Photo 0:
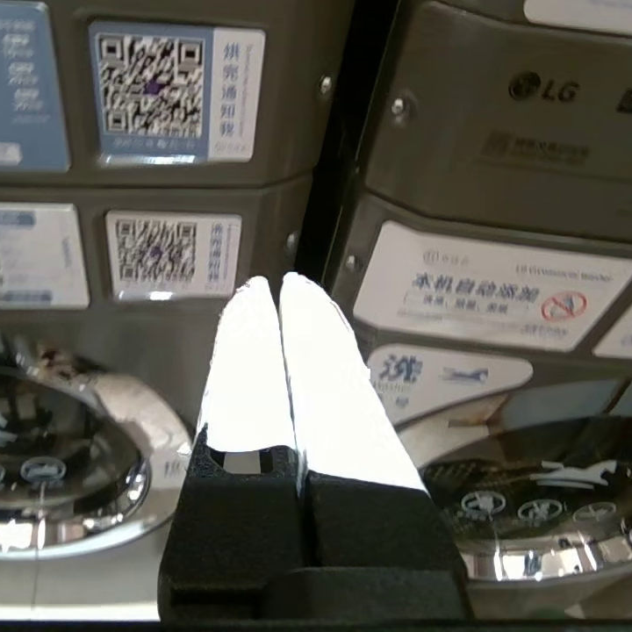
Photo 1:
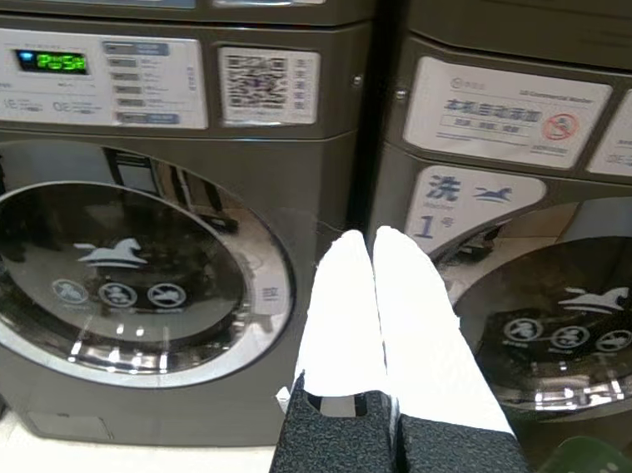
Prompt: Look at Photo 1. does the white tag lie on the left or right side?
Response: right

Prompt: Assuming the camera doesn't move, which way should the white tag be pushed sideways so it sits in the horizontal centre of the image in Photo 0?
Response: left

